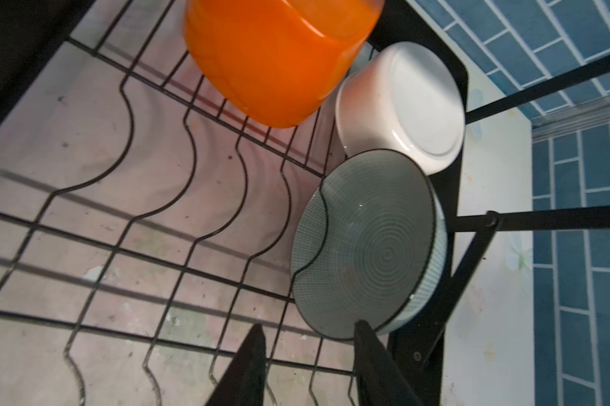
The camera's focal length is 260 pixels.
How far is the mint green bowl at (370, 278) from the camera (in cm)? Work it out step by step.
True size ≈ 10.8 cm
Edge pixels: (351, 157), (382, 333)
Apparent size = √((382 − 351)² + (333 − 157)²) = 179 px
Distance from the camera = focal length × true size / apparent size = 260 × 10.8 / 179 = 15.7 cm
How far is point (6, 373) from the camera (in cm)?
12.8
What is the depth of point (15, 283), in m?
0.134
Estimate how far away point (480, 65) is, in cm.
45.5
